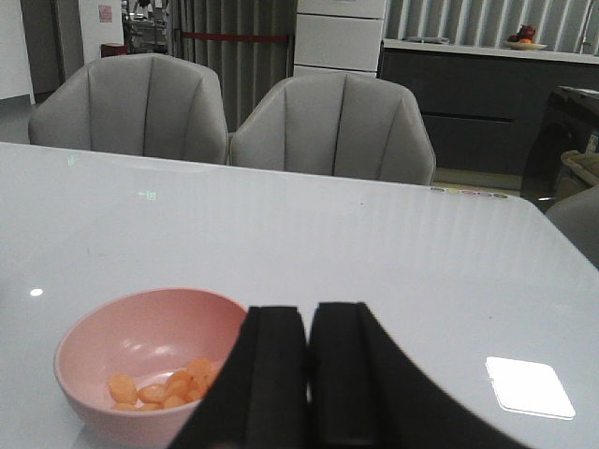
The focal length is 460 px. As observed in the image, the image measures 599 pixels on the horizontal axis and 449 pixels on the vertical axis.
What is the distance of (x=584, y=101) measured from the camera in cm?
179.3

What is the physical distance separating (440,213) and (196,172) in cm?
44.5

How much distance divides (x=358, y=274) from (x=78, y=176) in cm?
53.3

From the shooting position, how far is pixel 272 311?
0.108 meters

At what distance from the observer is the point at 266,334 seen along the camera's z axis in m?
0.098

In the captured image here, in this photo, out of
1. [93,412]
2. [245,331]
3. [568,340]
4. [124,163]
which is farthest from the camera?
[124,163]

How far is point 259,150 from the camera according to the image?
3.706 feet

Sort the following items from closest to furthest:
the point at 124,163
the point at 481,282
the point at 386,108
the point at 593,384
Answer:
the point at 593,384, the point at 481,282, the point at 124,163, the point at 386,108

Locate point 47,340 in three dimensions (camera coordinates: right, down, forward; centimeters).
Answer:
(-21.7, 11.0, 40.5)

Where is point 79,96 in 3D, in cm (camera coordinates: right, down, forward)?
(-54.4, -29.3, 116.4)

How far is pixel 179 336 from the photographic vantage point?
384 mm

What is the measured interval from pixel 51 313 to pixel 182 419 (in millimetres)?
233

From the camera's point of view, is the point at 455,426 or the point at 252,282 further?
the point at 252,282

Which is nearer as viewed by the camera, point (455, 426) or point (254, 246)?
point (455, 426)

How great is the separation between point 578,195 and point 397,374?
0.831m

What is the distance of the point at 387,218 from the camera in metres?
0.724

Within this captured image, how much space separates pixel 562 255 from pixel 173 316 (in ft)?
1.783

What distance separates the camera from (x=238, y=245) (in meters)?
0.602

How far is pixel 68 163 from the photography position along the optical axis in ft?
2.845

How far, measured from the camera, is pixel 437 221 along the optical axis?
0.731 meters

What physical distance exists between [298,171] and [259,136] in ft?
0.450

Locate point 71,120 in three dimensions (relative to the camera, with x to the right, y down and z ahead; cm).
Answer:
(-55.9, -23.3, 115.5)

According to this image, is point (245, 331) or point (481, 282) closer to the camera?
point (245, 331)
